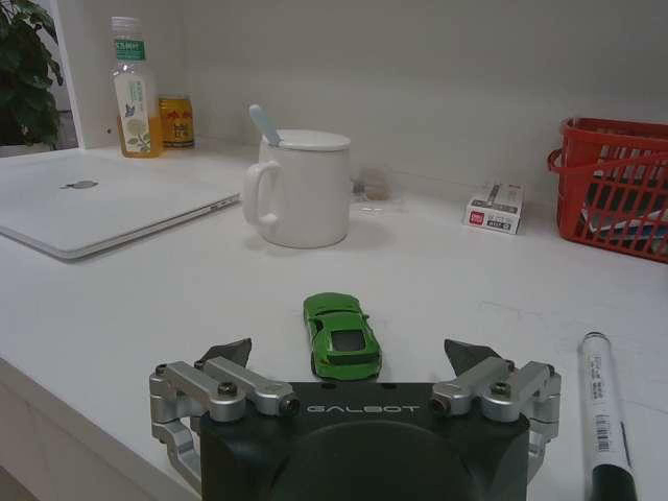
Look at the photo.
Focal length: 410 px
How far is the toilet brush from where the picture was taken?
I don't see any toilet brush in this image.
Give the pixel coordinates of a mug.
(x=303, y=187)
